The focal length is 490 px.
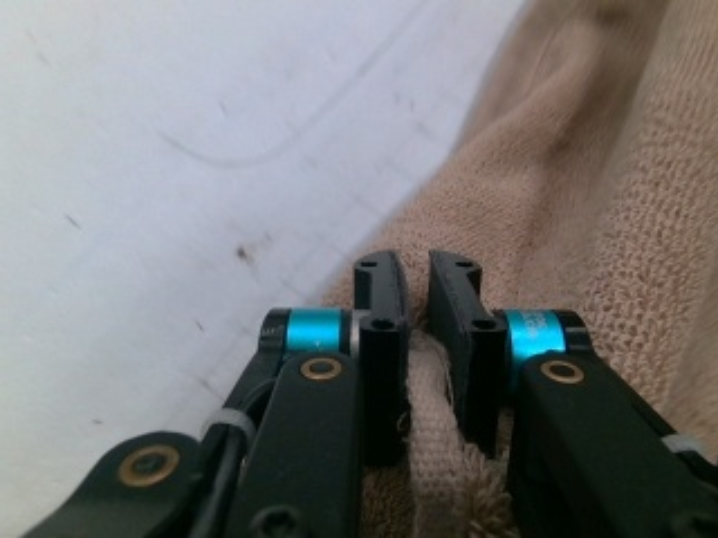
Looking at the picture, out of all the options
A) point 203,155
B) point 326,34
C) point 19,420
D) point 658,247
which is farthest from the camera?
point 326,34

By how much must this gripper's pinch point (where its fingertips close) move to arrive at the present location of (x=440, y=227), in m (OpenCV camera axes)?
(0.013, -0.020, 0.033)

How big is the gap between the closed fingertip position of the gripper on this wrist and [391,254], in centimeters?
1.2

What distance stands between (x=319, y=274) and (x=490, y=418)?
8.6 cm

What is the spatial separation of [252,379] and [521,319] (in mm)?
46

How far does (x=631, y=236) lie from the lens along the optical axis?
105mm

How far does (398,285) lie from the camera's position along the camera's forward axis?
0.317 ft

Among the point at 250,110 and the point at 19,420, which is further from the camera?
the point at 250,110

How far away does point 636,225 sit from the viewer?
0.11m

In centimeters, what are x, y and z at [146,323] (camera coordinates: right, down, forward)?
(-6.5, 1.7, 15.0)

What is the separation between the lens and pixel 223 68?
0.596ft

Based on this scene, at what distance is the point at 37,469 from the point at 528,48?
22.2 centimetres

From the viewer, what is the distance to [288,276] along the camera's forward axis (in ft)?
0.51

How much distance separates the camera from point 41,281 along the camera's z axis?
0.15 metres

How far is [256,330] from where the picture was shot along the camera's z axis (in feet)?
0.49

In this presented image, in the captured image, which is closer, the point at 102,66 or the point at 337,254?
the point at 337,254

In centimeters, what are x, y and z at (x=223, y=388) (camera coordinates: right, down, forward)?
(-4.0, 3.5, 14.3)

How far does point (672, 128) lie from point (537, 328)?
74 mm

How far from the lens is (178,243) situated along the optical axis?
0.521 ft

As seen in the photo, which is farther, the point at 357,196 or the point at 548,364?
the point at 357,196

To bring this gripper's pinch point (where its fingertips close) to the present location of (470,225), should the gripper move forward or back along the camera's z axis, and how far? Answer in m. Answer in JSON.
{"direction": "forward", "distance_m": 0.036}

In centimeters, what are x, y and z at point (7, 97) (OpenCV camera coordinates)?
(-12.5, -6.1, 17.4)

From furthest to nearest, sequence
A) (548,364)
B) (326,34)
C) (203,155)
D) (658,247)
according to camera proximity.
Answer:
1. (326,34)
2. (203,155)
3. (658,247)
4. (548,364)

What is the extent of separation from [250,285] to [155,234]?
1.45 inches

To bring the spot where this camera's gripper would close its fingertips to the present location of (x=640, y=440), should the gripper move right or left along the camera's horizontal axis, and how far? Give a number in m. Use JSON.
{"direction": "right", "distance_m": 0.021}

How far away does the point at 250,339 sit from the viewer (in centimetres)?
14.8
